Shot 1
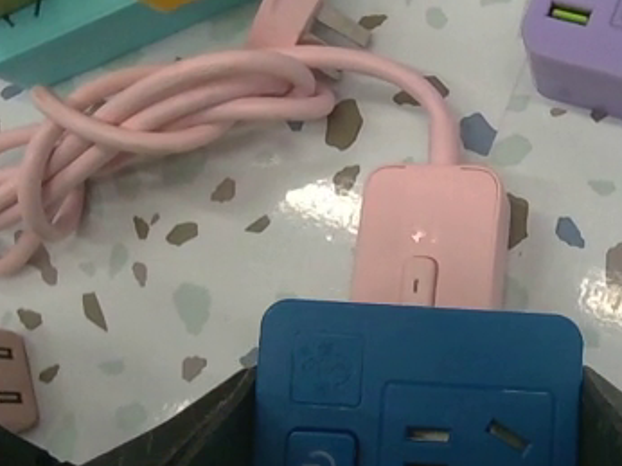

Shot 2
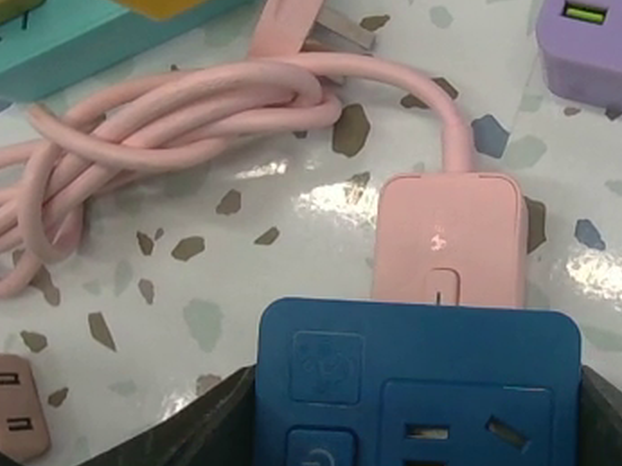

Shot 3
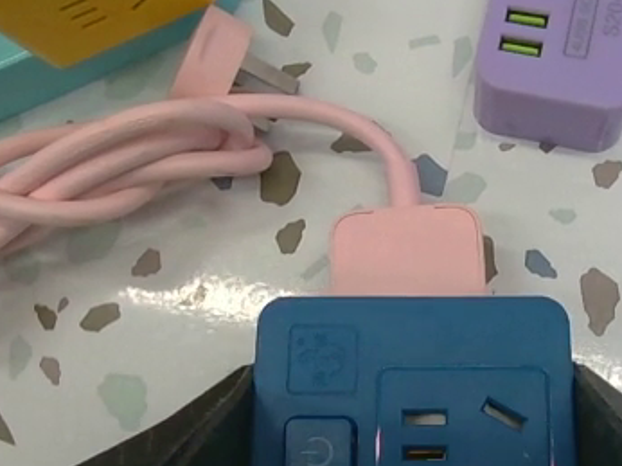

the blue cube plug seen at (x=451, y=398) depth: 121mm
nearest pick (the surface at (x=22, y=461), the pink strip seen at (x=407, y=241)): the pink strip seen at (x=407, y=241)
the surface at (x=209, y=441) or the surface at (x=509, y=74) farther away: the surface at (x=509, y=74)
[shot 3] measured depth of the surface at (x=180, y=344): 234mm
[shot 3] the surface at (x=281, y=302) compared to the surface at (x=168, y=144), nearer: the surface at (x=281, y=302)
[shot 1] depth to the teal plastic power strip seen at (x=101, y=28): 285mm
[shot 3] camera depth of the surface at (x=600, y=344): 204mm
